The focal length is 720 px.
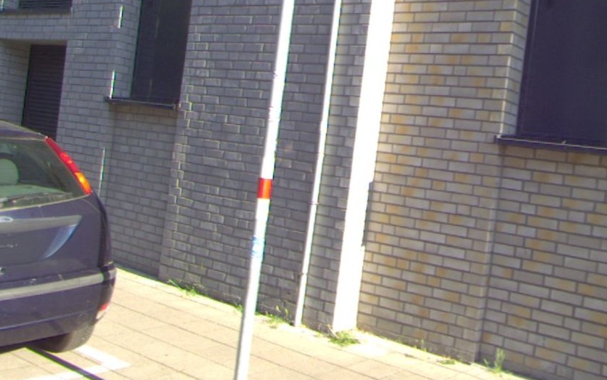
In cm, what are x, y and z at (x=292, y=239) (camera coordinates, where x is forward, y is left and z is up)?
(618, 7, -40)

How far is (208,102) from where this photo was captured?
6.98m

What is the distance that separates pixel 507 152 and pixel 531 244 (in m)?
0.70

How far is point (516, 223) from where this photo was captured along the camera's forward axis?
516 cm

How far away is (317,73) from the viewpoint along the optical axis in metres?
6.07

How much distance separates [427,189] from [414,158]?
27 centimetres

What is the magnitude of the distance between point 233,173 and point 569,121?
309 centimetres

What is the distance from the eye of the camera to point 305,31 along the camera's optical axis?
6054 mm

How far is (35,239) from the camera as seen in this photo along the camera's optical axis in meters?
4.28

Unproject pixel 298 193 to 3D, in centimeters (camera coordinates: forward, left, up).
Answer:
(615, 2, -3)

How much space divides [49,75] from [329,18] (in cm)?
509

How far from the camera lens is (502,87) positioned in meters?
5.19

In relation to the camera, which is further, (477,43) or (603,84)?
(477,43)

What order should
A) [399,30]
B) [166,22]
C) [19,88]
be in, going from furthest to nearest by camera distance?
[19,88], [166,22], [399,30]

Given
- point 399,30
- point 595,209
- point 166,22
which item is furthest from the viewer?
point 166,22

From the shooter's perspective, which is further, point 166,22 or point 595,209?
point 166,22

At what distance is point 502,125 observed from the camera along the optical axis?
5223 mm

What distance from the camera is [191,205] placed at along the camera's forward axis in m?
7.07

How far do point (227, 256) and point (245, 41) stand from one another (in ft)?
6.18

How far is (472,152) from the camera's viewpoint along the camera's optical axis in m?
5.35

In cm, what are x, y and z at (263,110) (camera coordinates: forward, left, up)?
(647, 33, 68)

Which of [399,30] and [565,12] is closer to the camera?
[565,12]

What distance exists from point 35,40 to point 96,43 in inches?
50.6
